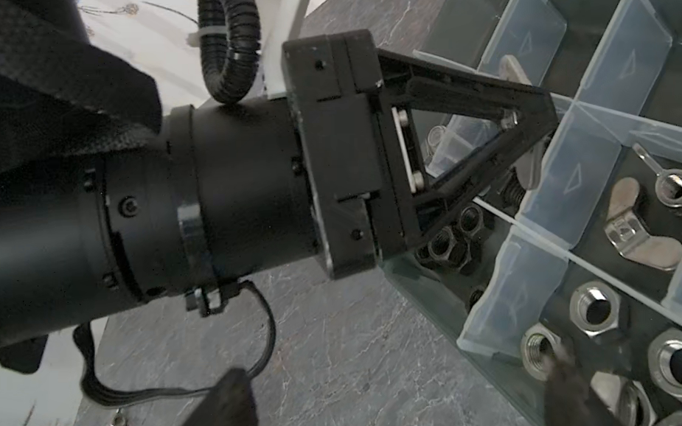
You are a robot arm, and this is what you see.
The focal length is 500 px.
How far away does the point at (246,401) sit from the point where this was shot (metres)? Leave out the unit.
0.094
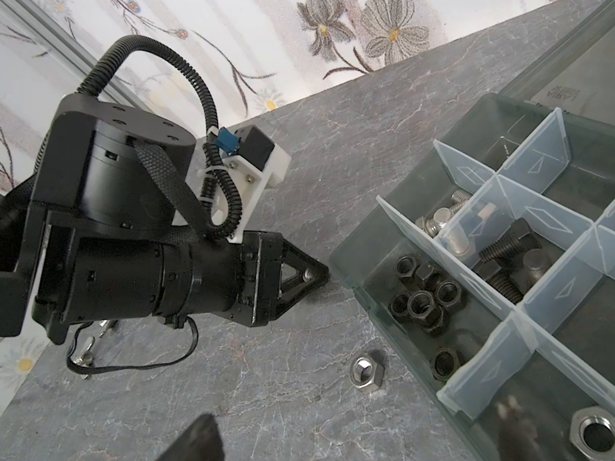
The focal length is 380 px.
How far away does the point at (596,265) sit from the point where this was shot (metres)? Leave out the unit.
0.204
